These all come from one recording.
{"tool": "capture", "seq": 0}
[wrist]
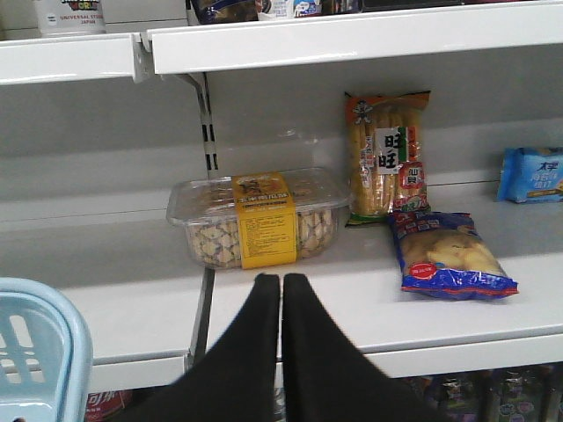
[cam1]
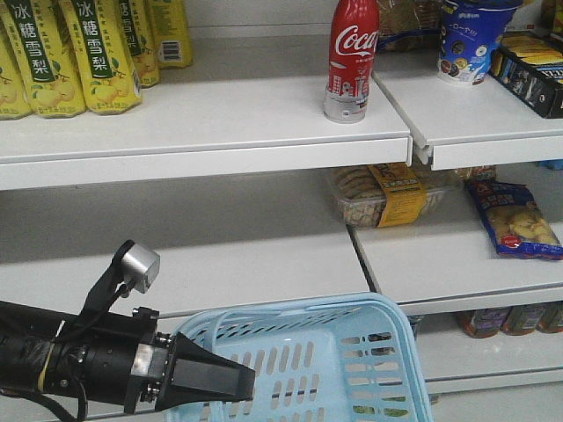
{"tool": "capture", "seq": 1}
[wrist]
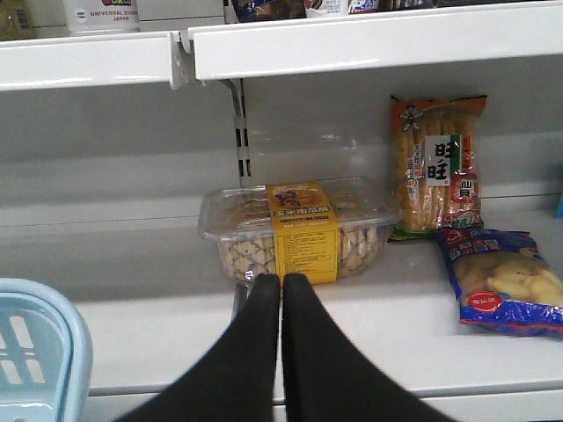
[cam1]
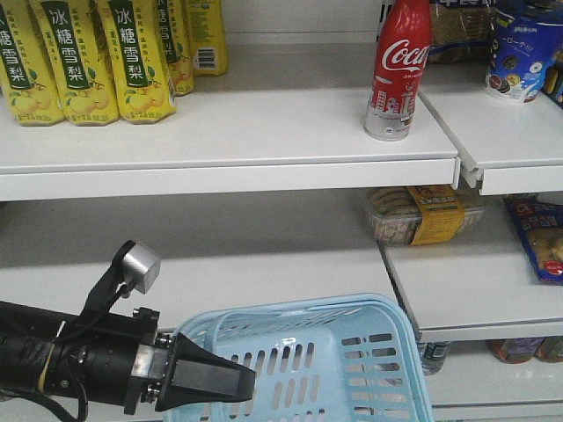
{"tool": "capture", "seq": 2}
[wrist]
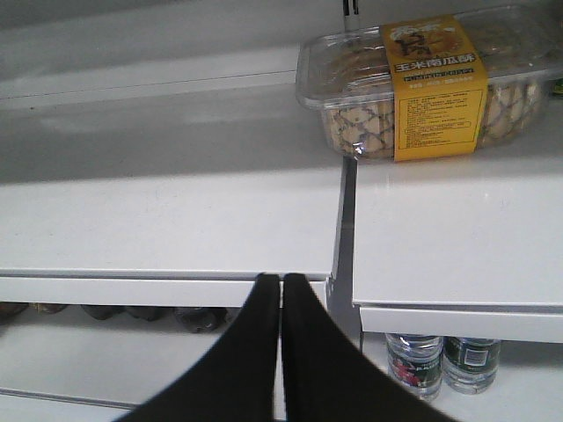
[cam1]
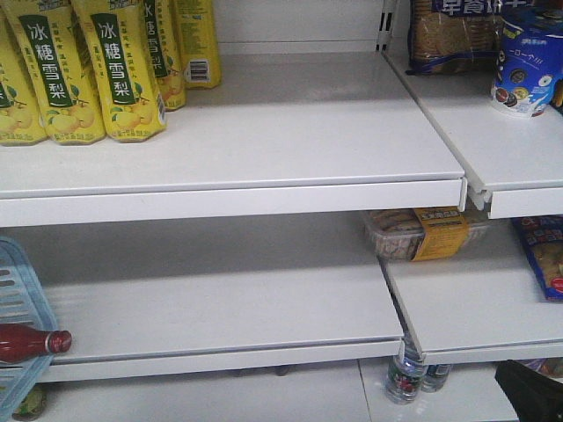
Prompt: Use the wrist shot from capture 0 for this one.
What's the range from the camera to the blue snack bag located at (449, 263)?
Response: 48.3 cm.

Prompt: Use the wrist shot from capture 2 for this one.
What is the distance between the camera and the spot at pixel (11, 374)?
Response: 65.6 cm.

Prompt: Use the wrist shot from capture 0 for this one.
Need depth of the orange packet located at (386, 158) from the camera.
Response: 66.6 cm.

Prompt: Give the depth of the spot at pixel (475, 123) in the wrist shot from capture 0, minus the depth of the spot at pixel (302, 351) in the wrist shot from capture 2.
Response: 64.4 cm.

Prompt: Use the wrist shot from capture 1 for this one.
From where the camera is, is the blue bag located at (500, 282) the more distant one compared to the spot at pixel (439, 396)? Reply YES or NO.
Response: YES.

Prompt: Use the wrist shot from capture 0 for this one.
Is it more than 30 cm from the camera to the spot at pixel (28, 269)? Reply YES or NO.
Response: YES.

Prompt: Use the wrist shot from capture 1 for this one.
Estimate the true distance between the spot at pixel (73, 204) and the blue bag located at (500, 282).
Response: 62.5 cm.

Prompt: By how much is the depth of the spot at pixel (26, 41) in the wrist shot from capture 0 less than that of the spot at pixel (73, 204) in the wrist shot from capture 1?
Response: 38.9 cm.

